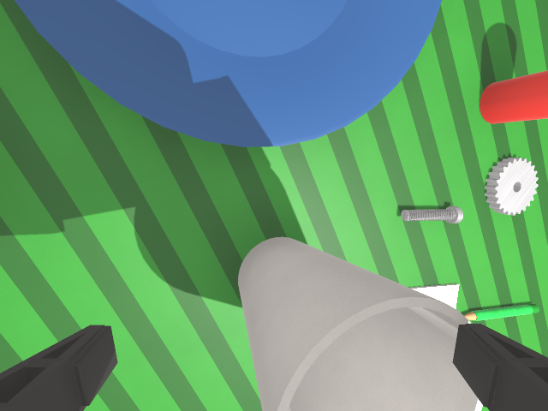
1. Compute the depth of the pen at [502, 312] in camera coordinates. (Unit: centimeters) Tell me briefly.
Looks like 25.5 cm.
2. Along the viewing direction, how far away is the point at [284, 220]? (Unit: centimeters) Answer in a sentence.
That's 19.5 cm.
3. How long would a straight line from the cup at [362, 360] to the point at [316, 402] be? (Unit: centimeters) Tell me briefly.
Looks like 2.9 cm.
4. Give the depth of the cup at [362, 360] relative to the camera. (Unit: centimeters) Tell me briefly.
14.8 cm, roughly.
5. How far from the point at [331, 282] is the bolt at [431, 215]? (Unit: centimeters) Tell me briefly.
14.2 cm or so.
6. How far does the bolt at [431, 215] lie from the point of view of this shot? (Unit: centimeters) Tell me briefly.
21.5 cm or so.
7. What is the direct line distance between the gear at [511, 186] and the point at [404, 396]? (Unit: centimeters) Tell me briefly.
Around 19.1 cm, point to point.
